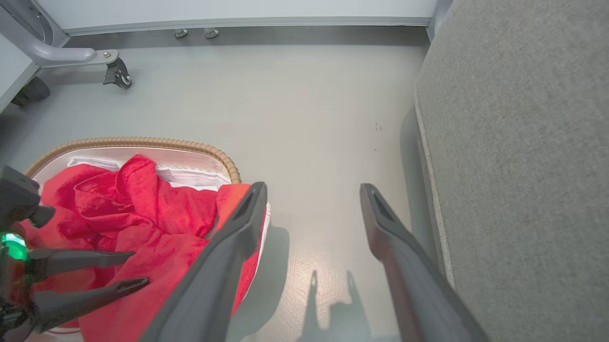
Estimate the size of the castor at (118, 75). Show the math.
Actual size ≈ 6.1 cm
Edge pixels: (116, 85), (122, 60)
Apparent size = √((122 − 116)² + (85 − 60)²) = 26 px
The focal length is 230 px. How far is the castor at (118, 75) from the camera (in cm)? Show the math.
Distance from the camera = focal length × actual size ÷ apparent size = 230 × 6.1 ÷ 26 = 54.0 cm
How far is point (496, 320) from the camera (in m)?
0.160
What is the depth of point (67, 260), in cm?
20.6
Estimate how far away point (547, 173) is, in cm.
13.1
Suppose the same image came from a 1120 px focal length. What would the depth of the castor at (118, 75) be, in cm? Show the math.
Distance from the camera = focal length × actual size ÷ apparent size = 1120 × 6.1 ÷ 26 = 262.8 cm
